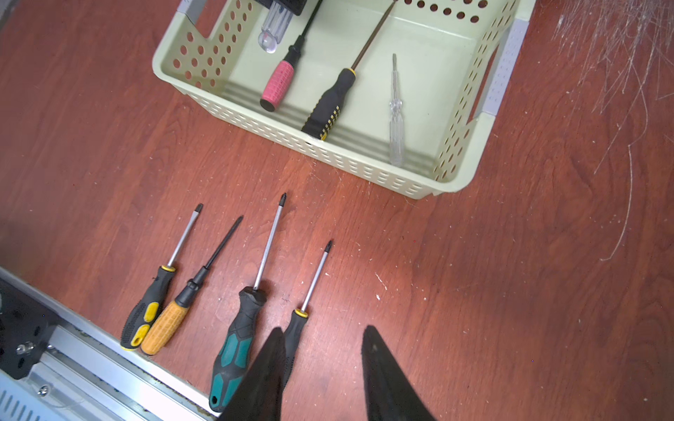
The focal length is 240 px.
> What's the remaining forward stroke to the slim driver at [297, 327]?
About 9.8 cm.
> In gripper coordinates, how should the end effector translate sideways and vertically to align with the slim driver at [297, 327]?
3.1 cm to the left, then 11.7 cm down.
